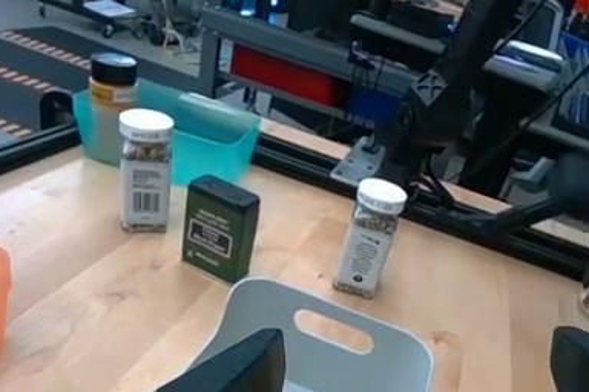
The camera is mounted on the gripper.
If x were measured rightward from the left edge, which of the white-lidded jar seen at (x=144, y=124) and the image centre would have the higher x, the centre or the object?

The centre

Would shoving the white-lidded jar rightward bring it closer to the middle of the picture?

Yes

